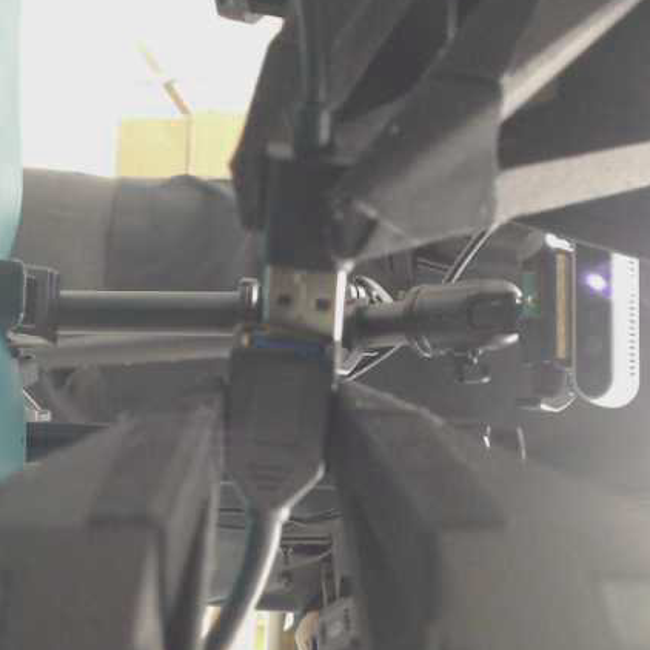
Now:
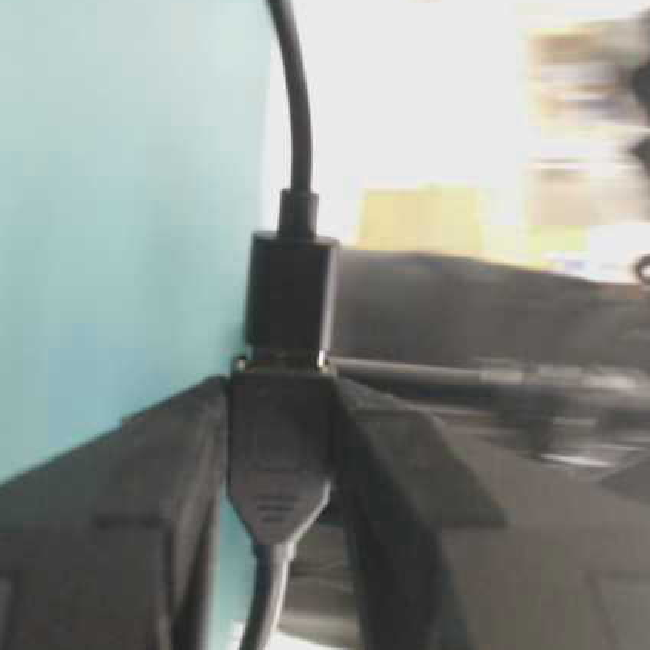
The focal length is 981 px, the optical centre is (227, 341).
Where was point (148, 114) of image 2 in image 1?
out of view
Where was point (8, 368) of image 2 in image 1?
out of view
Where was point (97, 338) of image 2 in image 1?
out of view
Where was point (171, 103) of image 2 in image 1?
out of view
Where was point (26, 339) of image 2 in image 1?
out of view
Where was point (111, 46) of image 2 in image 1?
out of view
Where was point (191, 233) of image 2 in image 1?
out of view
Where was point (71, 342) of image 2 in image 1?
out of view
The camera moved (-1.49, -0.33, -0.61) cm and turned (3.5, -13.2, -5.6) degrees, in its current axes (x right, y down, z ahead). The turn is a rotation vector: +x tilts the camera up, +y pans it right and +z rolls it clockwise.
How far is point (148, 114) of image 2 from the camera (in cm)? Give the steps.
In image 1: out of view, so can't triangulate
Depth: about 39.9 cm
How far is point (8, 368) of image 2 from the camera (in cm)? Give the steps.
In image 1: out of view, so can't triangulate
Depth: about 33.6 cm
